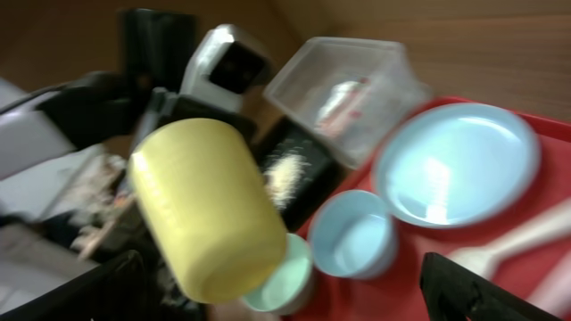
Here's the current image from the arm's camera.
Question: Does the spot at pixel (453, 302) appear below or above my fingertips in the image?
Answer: below

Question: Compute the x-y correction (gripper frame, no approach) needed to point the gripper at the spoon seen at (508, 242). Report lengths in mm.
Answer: 215 millimetres to the right / 115 millimetres down

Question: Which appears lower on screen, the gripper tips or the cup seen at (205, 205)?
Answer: the gripper tips

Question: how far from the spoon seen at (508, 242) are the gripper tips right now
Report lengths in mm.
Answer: approximately 284 millimetres

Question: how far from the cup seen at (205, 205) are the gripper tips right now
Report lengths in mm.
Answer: approximately 57 millimetres

